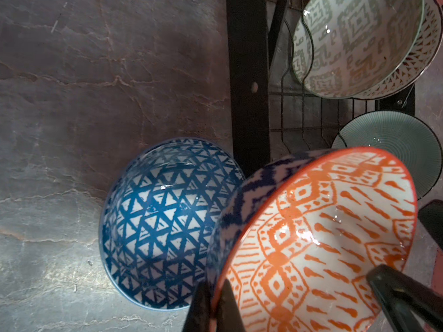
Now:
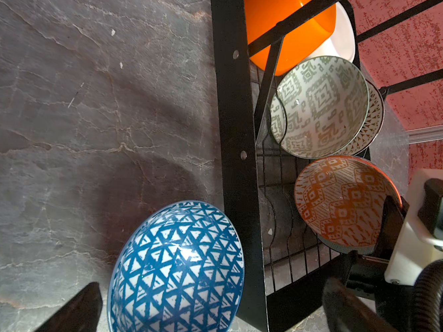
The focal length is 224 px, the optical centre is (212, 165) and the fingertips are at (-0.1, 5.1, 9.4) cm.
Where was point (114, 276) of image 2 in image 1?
[104, 212]
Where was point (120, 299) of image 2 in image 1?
[120, 237]
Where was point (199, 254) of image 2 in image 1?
[205, 199]
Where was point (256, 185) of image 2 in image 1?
[268, 123]
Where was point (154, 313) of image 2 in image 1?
[158, 254]
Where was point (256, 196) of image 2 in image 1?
[266, 136]
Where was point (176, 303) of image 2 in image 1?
[180, 245]
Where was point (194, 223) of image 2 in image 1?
[199, 166]
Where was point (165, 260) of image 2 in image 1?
[169, 203]
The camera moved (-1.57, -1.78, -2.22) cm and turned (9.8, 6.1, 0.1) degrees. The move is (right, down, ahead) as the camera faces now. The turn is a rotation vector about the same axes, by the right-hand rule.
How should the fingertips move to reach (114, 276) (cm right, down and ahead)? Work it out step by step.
In image 1: (104, 212)
Lens distortion: small
With the camera's turn undone = (104, 212) rotated by (-9.8, -6.1, -0.1) degrees = (66, 259)
Parallax in x = 66 - 114 = -48 px
Pixels from centre = 66 - 212 = -146 px
Depth = (focal length × move right - pixels from centre × move ahead) / parallax = (224 × (-1.57) - (-146) × (-2.22)) / (-48) = (-351.68 - 324.12) / (-48) = -675.8 / (-48) = 14.1 cm
Right of the camera ≈ -6.2 cm
Down from the camera ≈ 6.5 cm
Offset = (right, down, depth) - fingertips = (-6.2, 6.5, 14.1) - (-0.1, 5.1, 9.4) = (-6.1, 1.4, 4.7) cm
Would the fingertips close on that exact spot? no
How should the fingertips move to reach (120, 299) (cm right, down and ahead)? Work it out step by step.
In image 1: (120, 237)
Lens distortion: small
With the camera's turn undone = (120, 237) rotated by (-9.8, -6.1, -0.1) degrees = (82, 288)
Parallax in x = 82 - 120 = -38 px
Pixels from centre = 82 - 212 = -130 px
Depth = (focal length × move right - pixels from centre × move ahead) / parallax = (224 × (-1.57) - (-130) × (-2.22)) / (-38) = (-351.68 - 288.6) / (-38) = -640.28 / (-38) = 16.8 cm
Right of the camera ≈ -6.9 cm
Down from the camera ≈ 9.4 cm
Offset = (right, down, depth) - fingertips = (-6.9, 9.4, 16.8) - (-0.1, 5.1, 9.4) = (-6.8, 4.3, 7.4) cm
Would the fingertips close on that exact spot? no
